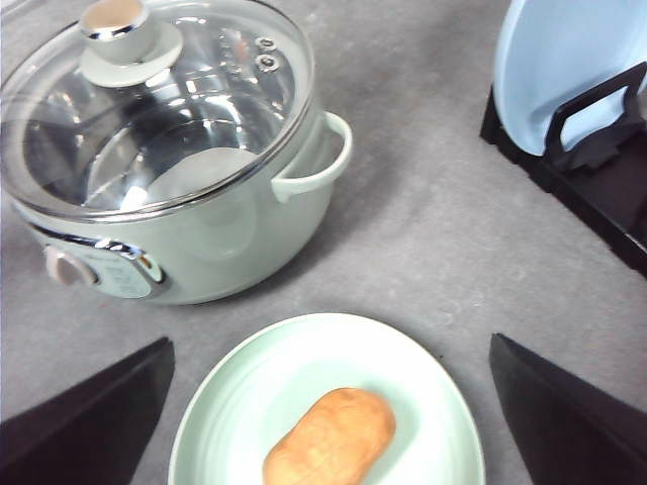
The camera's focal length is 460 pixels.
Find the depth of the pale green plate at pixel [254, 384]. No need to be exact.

13 in

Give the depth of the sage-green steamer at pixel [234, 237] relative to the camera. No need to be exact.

12 in

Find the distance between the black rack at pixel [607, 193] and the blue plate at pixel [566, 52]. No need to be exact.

5 in

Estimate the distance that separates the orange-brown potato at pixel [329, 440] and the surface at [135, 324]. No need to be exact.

8 in

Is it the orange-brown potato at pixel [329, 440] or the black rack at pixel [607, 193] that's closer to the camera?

the orange-brown potato

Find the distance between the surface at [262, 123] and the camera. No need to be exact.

17 in

